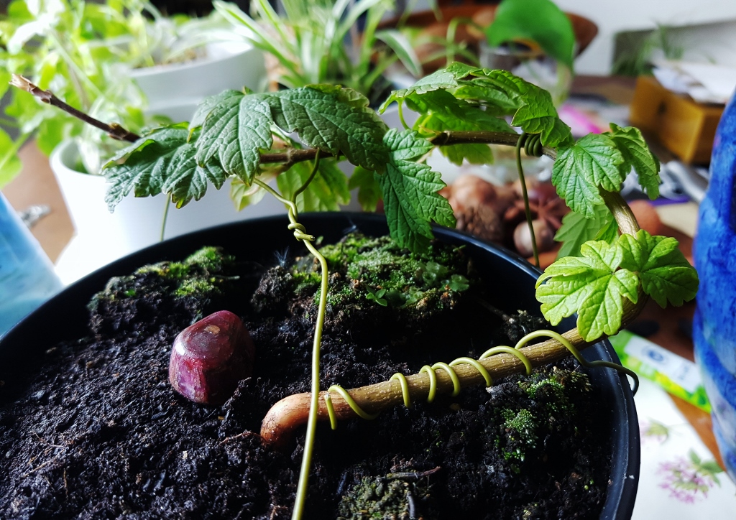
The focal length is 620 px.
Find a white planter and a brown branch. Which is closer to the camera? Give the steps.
White planter: pixel (141, 215), depth ≈ 29.0 cm
Brown branch: pixel (466, 373), depth ≈ 17.0 cm
Depths: 17.0 < 29.0
Closer to the camera: brown branch
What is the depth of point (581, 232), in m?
0.207
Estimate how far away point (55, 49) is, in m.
0.329
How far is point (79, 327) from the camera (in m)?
0.216
